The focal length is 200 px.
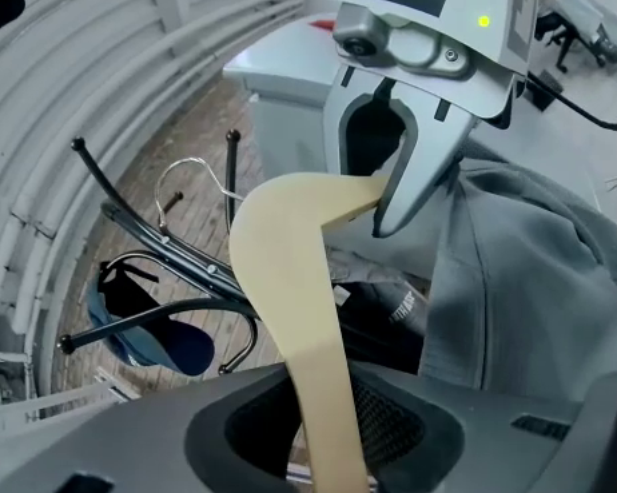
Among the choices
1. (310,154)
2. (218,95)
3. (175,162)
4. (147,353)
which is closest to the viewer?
(147,353)

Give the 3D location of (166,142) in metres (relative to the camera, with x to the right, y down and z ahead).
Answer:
(-0.832, -0.624, 0.994)

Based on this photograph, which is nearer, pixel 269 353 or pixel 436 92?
pixel 436 92

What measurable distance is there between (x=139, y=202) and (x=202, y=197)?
1.205 feet

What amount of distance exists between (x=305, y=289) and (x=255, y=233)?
0.122ft

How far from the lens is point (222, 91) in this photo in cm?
116.6

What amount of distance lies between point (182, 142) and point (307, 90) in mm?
1102

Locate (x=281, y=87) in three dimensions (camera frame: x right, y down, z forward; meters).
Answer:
(-0.040, -0.225, 0.247)

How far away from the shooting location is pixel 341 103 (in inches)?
4.71

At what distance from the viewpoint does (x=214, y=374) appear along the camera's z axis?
0.622 m

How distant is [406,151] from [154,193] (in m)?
1.151

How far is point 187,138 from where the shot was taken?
1.000m

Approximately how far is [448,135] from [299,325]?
0.121 meters

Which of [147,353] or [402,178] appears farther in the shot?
[147,353]

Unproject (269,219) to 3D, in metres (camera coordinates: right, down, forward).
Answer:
(-0.020, -0.014, 0.103)

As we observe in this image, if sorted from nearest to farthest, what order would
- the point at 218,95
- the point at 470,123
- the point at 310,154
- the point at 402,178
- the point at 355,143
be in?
the point at 470,123
the point at 402,178
the point at 355,143
the point at 310,154
the point at 218,95

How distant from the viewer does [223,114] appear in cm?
107.2

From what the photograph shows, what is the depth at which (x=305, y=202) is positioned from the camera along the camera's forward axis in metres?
0.111

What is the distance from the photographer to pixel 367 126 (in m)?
0.131

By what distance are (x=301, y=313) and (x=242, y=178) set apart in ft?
3.084

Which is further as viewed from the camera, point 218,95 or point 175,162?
point 218,95

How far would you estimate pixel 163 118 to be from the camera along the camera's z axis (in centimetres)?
105.4

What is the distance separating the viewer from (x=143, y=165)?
0.938 metres
